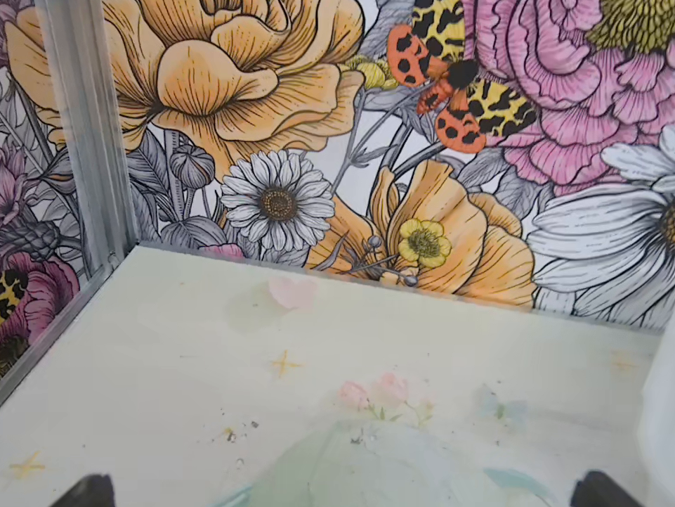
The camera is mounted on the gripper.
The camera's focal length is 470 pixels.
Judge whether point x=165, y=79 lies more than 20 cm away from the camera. Yep
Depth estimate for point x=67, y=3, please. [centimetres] 41.6 cm, roughly.
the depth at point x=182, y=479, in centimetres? It's 34.5 cm away.
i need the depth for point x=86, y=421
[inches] 14.7 in from the camera.
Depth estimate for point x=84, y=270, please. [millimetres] Maybe 545 mm.
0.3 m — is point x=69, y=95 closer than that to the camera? Nope
